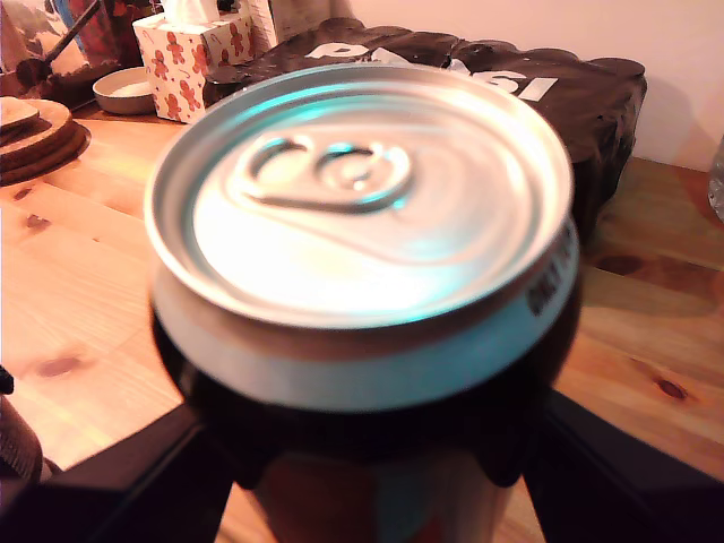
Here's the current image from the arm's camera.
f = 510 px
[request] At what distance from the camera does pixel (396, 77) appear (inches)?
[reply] 3
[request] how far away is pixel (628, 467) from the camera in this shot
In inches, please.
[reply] 3
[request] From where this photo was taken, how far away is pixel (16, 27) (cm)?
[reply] 76
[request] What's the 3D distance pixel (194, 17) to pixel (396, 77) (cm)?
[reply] 65
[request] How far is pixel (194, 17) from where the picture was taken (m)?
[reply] 0.63
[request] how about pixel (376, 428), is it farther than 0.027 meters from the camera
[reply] yes
